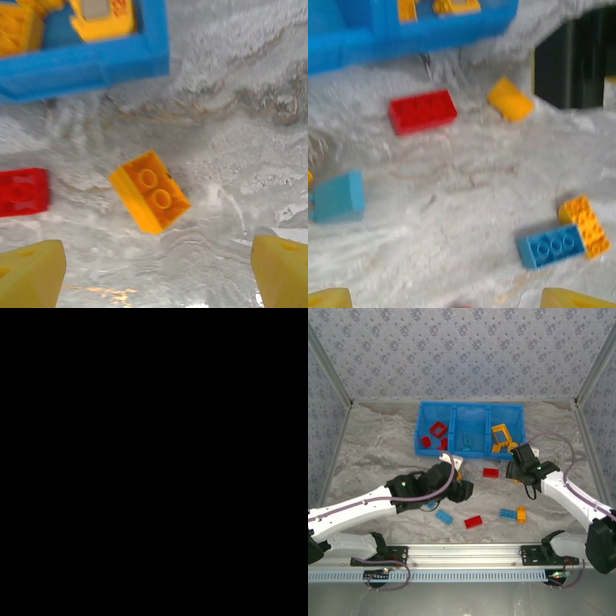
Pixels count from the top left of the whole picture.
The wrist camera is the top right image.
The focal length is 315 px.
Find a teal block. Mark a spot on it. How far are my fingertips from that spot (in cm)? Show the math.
Where the fingertips would meet: at (445, 305), depth ≈ 9.3 cm
Teal block: at (338, 197), depth ≈ 25.0 cm
Ahead = object depth - fingertip depth = 25.0 - 9.3 = 15.7 cm
Right of the fingertips ≈ -8.4 cm
Down from the fingertips ≈ -2.7 cm
Total distance = √(ahead² + right² + down²) = √(15.7² + (-8.4)² + (-2.7)²) = 18.0 cm
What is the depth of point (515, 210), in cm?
33.6
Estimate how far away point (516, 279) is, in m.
0.313
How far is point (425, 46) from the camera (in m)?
0.328
